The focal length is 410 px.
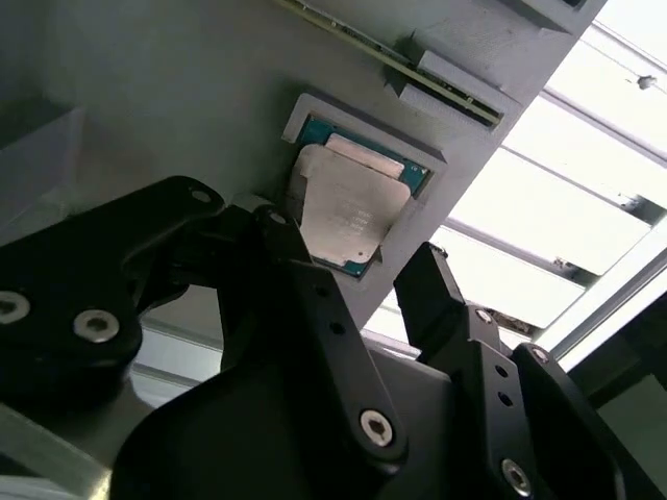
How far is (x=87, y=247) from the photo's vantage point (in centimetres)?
7.7

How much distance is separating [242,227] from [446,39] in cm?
8.9

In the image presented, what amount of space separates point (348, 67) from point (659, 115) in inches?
4.74

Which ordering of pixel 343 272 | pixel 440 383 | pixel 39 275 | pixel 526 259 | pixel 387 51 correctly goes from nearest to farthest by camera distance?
1. pixel 39 275
2. pixel 440 383
3. pixel 387 51
4. pixel 343 272
5. pixel 526 259

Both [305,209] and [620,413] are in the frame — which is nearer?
[305,209]

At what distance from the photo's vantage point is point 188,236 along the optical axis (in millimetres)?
104

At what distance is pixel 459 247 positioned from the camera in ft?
0.614

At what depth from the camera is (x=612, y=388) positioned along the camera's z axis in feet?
4.994

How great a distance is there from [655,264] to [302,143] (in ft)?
0.574

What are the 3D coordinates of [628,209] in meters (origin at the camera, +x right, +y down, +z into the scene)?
(0.130, -0.016, 0.179)

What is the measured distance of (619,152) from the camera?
0.163 meters

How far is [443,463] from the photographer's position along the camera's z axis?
0.072 metres

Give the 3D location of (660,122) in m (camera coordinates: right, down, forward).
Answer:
(0.126, -0.048, 0.157)

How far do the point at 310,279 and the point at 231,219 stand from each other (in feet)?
0.121

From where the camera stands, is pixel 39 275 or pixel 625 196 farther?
pixel 625 196

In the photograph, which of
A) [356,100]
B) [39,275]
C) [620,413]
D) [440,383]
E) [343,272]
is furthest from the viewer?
[620,413]

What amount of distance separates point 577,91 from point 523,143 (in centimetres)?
2.5

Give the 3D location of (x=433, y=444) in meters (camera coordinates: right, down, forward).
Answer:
(0.018, 0.036, 0.075)

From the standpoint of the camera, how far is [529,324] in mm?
220

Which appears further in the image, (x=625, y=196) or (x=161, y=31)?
(x=625, y=196)

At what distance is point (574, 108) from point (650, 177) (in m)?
0.050

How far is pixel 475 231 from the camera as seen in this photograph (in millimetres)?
183

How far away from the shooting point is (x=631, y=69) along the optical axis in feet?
0.478
